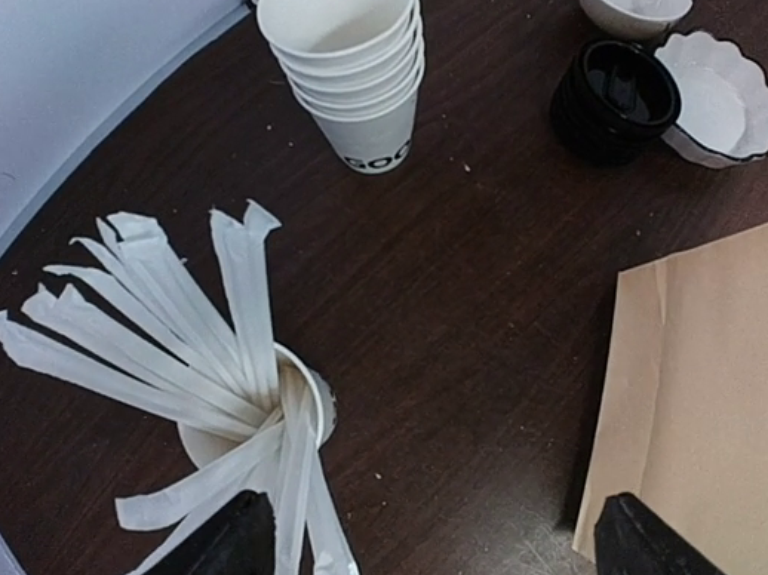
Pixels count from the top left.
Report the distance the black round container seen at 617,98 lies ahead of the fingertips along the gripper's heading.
12.0in.
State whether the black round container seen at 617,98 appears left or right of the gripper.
Right.
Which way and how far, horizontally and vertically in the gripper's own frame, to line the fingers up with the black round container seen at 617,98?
Right by 5.4in / up by 2.3in.
